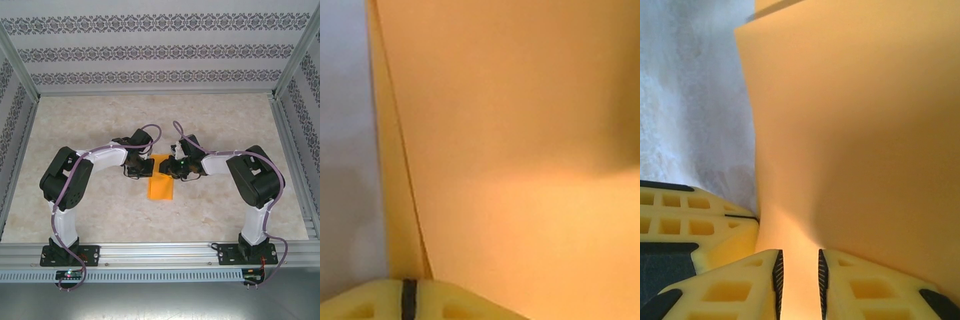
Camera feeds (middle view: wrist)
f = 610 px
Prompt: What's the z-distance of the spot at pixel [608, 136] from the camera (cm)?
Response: Roughly 10.1 cm.

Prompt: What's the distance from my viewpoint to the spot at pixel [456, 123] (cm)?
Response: Close to 8.8 cm.

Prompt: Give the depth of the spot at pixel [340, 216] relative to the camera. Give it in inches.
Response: It's 3.4 in away.

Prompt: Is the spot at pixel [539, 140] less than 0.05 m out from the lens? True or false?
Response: False.

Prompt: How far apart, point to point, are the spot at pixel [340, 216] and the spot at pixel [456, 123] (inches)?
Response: 0.8 in

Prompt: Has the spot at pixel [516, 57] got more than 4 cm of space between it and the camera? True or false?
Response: True.

